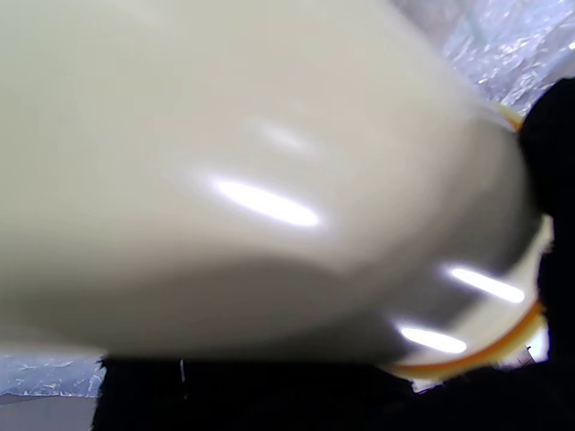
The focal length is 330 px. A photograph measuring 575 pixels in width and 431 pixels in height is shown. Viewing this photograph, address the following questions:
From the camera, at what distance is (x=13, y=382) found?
0.322 meters

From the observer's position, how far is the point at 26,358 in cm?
27.4

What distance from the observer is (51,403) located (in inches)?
14.03

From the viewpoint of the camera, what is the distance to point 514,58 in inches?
4.82

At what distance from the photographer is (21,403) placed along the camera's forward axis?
0.339 meters

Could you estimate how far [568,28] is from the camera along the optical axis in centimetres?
11.7

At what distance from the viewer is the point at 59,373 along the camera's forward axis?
13.57 inches

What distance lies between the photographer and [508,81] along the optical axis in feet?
0.435

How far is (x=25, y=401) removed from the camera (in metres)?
0.342
